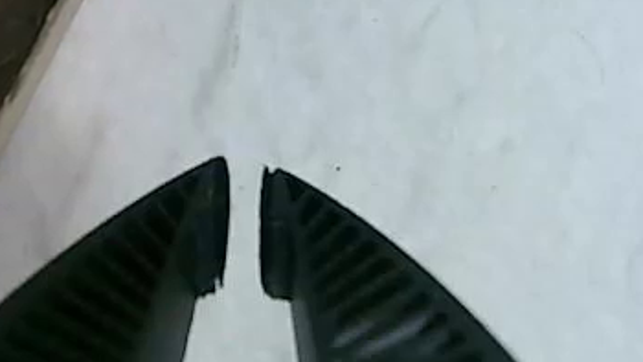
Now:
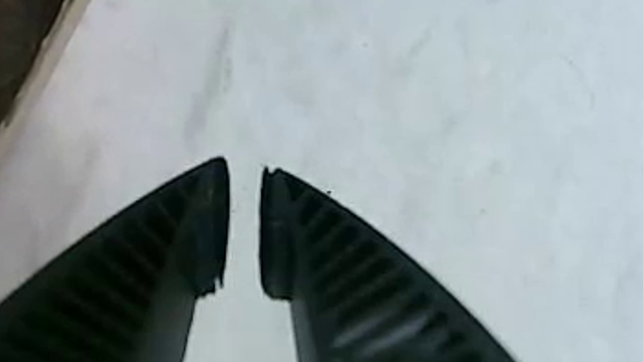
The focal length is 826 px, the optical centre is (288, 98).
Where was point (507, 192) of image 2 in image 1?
[519, 169]
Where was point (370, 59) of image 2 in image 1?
[380, 35]
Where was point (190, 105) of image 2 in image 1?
[197, 81]
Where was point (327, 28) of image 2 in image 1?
[337, 3]
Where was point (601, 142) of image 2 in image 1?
[614, 119]
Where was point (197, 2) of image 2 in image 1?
out of view
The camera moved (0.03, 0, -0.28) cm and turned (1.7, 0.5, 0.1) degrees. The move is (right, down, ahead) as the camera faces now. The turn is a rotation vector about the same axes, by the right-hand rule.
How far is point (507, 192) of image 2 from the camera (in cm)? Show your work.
Same point in image 1: (519, 169)
Lens distortion: small
With the camera's turn undone = (519, 169) rotated by (-1.7, -0.5, -0.1) degrees = (512, 193)
Parallax in x = 512 - 507 = 5 px, too small to triangulate
Depth by eye: about 22.9 cm
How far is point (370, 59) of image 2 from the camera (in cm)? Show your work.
Same point in image 1: (380, 35)
Lens distortion: small
With the camera's turn undone = (380, 35) rotated by (-1.7, -0.5, -0.1) degrees = (372, 59)
Parallax in x = 372 - 370 = 2 px, too small to triangulate
Depth by eye: about 23.4 cm
